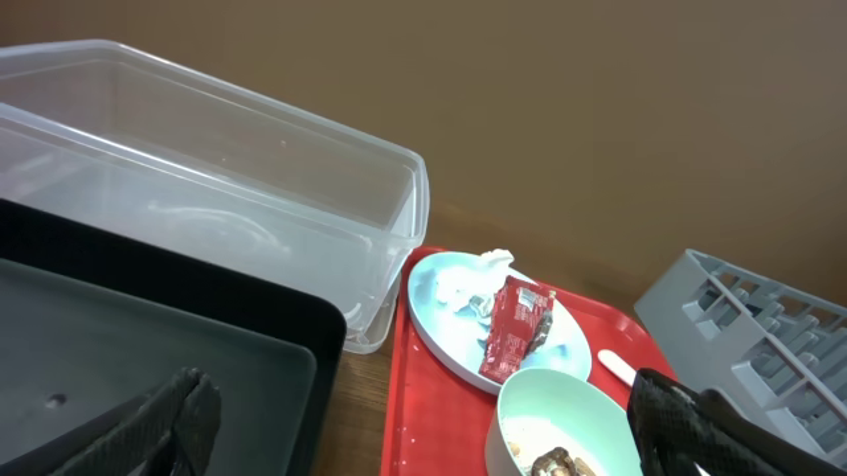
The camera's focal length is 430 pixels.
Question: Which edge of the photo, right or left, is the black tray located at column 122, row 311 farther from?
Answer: right

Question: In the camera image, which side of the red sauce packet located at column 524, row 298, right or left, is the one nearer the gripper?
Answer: left

